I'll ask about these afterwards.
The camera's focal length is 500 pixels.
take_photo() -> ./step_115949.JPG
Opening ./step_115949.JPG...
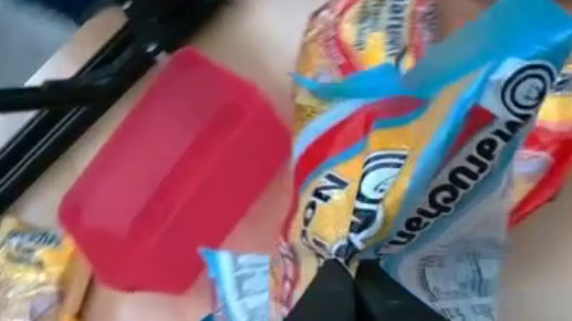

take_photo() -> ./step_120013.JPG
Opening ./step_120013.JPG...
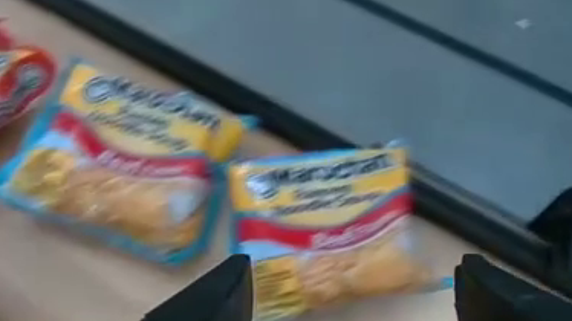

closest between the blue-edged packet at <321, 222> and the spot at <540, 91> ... the blue-edged packet at <321, 222>
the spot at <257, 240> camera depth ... 30.4 centimetres
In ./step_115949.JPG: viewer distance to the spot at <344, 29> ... 37.2 centimetres
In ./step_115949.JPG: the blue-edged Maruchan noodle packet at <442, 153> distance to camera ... 10.0 centimetres
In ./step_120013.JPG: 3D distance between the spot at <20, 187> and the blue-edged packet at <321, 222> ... 19.2 centimetres
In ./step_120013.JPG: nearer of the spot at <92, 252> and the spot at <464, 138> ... the spot at <92, 252>
